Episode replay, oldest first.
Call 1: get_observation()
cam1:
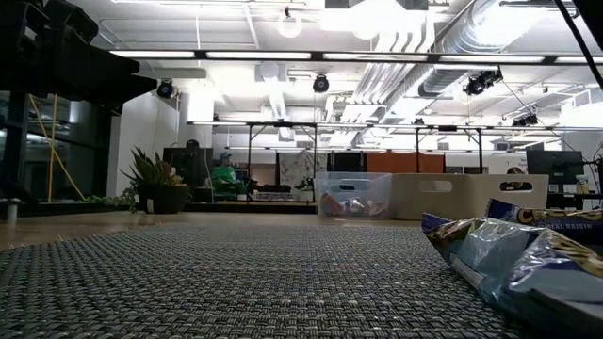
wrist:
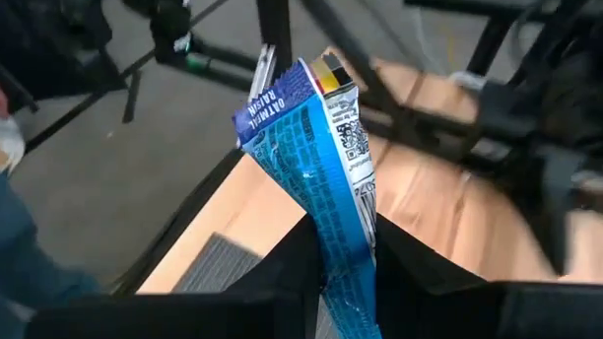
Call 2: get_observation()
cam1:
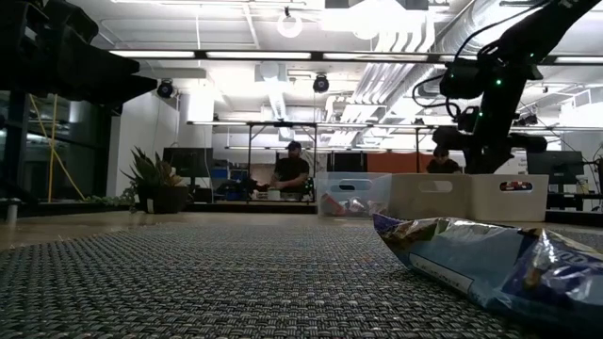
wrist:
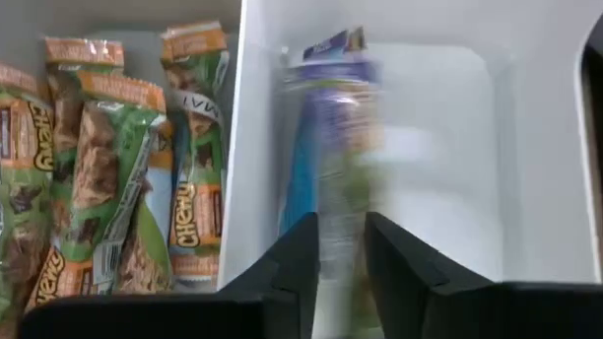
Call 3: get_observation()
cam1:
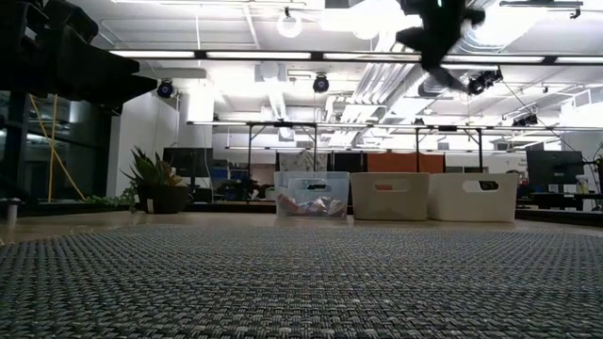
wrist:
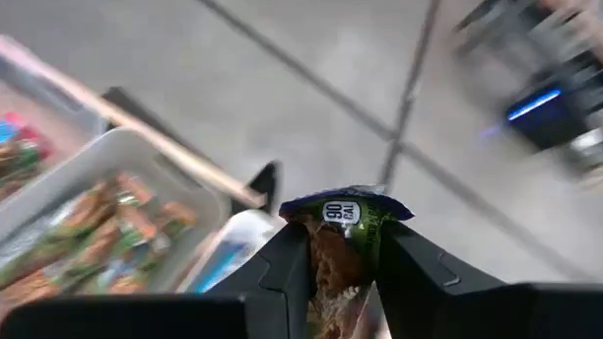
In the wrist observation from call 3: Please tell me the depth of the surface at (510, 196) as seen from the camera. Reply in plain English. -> The surface at (510, 196) is at a depth of 218.5 centimetres.
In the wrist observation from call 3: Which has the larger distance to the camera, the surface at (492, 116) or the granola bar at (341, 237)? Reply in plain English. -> Comparing the granola bar at (341, 237) and the surface at (492, 116), the more distant object is the surface at (492, 116).
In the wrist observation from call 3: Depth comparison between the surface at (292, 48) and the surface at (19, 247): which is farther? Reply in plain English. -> Of the surface at (292, 48) and the surface at (19, 247), the one farther from the camera is the surface at (292, 48).
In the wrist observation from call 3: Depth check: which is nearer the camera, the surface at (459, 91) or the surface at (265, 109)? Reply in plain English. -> Weighing the surface at (459, 91) against the surface at (265, 109) for camera distance, the nearer is the surface at (265, 109).
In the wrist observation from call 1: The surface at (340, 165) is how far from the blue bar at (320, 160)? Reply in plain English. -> Measured point to point, the blue bar at (320, 160) and the surface at (340, 165) are 0.5 centimetres apart.
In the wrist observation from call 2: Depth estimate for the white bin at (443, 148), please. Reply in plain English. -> The distance from the camera to the white bin at (443, 148) is 17.4 centimetres.
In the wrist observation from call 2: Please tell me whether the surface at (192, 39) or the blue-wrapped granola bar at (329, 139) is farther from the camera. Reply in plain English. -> Comparing the surface at (192, 39) with the blue-wrapped granola bar at (329, 139), the object at greater depth is the surface at (192, 39).
